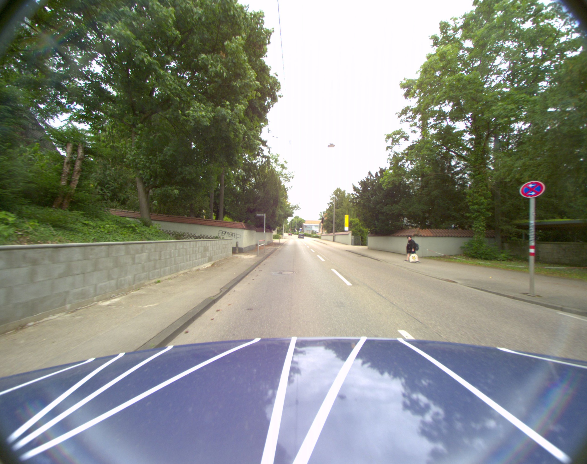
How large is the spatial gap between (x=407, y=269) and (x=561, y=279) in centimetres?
503

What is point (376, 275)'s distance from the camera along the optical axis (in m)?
8.30

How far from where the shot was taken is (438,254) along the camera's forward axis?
12.7 m

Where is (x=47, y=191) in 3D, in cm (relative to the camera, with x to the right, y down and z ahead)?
(-692, -121, 577)

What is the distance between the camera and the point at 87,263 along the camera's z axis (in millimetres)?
3967

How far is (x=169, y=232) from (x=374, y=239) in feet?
61.3

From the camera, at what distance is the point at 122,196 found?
9703 mm

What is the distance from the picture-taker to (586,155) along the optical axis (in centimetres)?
576

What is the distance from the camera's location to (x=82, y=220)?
6641mm

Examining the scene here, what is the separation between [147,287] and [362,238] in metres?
32.7

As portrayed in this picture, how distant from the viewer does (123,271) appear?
4821mm

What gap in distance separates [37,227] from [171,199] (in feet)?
16.4

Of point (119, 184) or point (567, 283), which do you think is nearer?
point (567, 283)

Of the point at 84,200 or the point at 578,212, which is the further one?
the point at 578,212

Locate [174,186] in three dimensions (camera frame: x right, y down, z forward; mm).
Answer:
(-6832, -2710, 11722)

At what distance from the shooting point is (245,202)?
17.2 meters

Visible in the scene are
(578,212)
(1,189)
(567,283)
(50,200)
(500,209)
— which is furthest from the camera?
(500,209)

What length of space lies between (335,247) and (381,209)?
10.5m

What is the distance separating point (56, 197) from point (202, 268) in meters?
4.86

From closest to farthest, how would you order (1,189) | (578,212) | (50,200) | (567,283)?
1. (1,189)
2. (50,200)
3. (567,283)
4. (578,212)

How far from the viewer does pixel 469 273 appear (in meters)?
9.02

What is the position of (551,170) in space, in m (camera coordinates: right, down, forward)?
(9.63, -2.40, 7.72)
